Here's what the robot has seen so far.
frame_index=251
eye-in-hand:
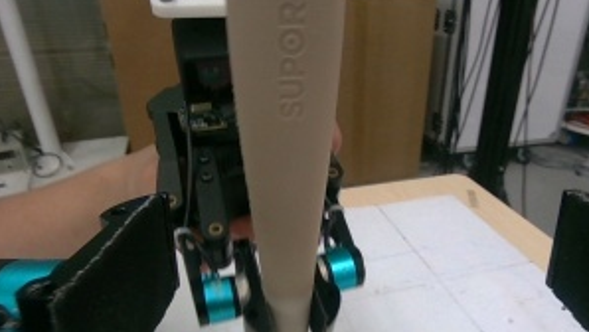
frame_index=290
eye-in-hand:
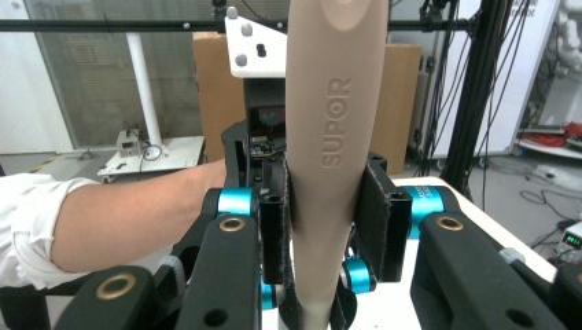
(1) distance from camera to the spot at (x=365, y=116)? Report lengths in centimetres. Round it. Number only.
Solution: 8
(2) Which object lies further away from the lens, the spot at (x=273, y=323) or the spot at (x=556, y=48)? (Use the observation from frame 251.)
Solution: spot at (x=556, y=48)
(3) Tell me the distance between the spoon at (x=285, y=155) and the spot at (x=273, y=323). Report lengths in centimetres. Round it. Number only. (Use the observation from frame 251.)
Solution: 7
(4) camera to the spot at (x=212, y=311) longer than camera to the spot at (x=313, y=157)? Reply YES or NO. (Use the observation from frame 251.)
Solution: YES
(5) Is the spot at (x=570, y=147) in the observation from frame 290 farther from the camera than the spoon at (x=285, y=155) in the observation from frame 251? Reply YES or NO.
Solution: YES
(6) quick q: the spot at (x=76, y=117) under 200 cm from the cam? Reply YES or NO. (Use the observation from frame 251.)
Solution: NO
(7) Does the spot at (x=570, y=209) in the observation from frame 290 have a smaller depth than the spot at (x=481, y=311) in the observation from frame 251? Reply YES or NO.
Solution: NO
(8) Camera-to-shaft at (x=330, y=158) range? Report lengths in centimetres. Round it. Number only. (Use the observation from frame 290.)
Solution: 8
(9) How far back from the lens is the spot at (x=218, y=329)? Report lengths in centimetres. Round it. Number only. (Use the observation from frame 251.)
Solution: 44
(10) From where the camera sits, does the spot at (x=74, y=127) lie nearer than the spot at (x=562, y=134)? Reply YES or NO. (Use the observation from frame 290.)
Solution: NO
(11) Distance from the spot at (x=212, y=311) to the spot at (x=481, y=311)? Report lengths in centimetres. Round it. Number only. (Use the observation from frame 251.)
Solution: 40
